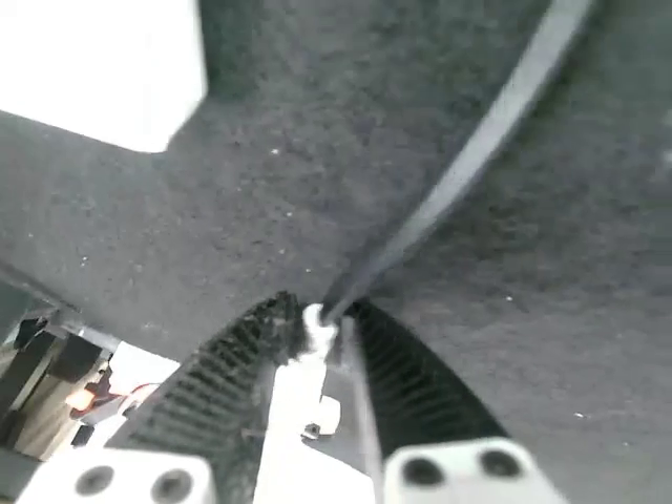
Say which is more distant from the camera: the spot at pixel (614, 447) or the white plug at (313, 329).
My answer is the spot at pixel (614, 447).
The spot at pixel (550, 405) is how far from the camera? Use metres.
Estimated at 0.158 metres.
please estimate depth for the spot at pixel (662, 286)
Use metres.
That's 0.103 metres.
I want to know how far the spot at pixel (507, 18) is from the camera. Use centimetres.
It's 7.1 centimetres away.
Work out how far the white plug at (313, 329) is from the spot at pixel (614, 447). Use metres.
I'd say 0.120 metres.
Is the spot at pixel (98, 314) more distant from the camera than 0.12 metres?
Yes.
